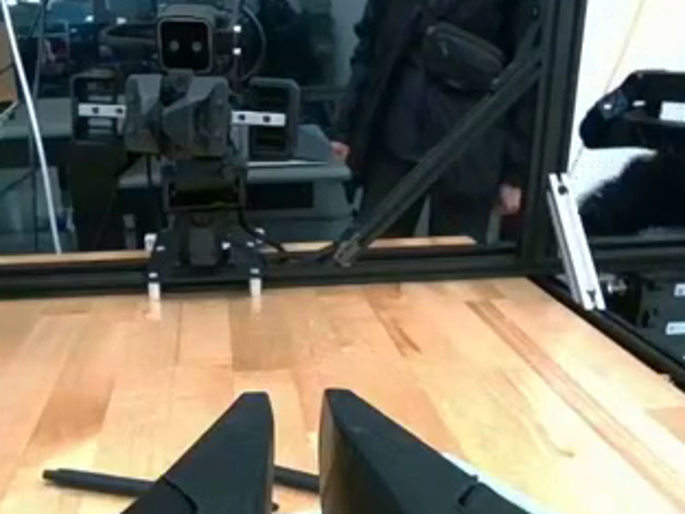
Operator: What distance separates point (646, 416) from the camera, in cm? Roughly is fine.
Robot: That's 51 cm.
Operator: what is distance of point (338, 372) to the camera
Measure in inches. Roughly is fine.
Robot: That's 22 in.
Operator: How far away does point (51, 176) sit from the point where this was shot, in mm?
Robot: Around 1044 mm.
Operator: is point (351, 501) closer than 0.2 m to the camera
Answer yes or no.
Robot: yes
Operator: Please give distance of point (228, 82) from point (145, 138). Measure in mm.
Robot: About 84 mm.
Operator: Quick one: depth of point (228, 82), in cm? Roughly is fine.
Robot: Close to 58 cm.
